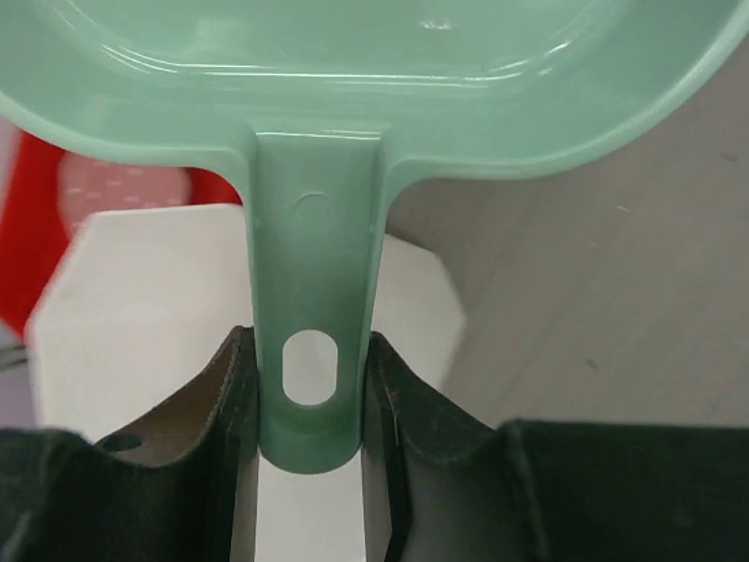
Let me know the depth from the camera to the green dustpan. around 11.2 centimeters
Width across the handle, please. around 2.6 centimeters
